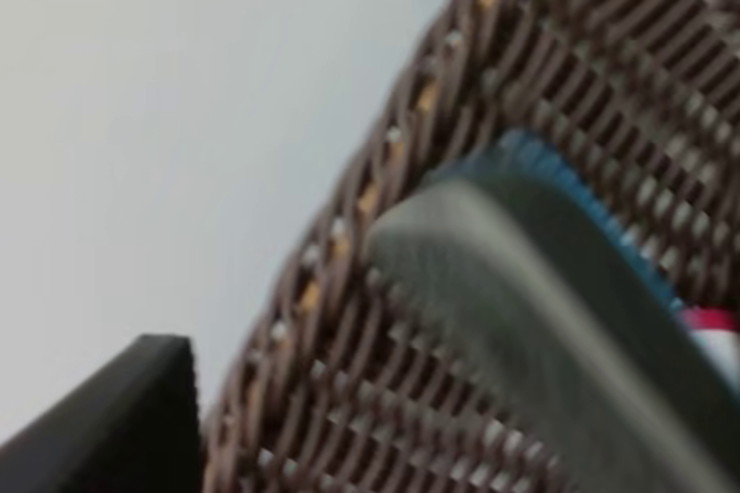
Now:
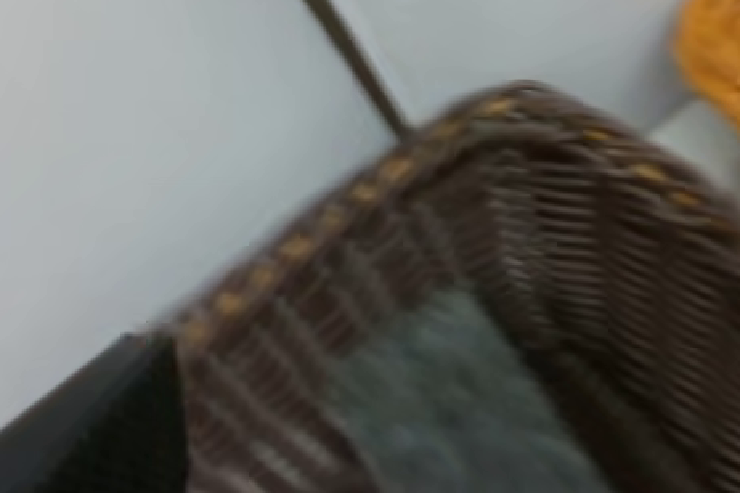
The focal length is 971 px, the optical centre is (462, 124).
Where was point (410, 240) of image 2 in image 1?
[568, 48]
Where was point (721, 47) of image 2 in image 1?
out of view
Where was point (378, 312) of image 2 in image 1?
[564, 161]
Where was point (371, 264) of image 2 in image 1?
[528, 97]
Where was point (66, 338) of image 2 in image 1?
[217, 313]
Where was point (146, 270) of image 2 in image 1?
[276, 206]
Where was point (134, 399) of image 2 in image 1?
on the gripper
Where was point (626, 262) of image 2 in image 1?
out of view
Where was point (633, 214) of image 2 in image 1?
out of view
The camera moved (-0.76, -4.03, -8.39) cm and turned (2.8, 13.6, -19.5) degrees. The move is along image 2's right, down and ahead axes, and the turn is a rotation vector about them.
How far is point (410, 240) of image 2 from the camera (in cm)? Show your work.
Same point in image 1: (568, 48)
Lens distortion: small
Without the rotation = (568, 48) rotated by (-2.8, -13.6, 19.5) degrees = (352, 96)
Parallax in y = 96 - 240 = -144 px
Pixels from centre = 96 - 124 = -28 px
Depth = (focal length × move down - pixels from centre × move ahead) / parallax = (971 × (-4.03) - (-28) × (-8.39)) / (-144) = (-3913.13 - 234.92) / (-144) = -4148.05 / (-144) = 28.8 cm
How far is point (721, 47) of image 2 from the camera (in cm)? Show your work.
Same point in image 1: out of view, so can't triangulate
Depth ≈ 32.9 cm
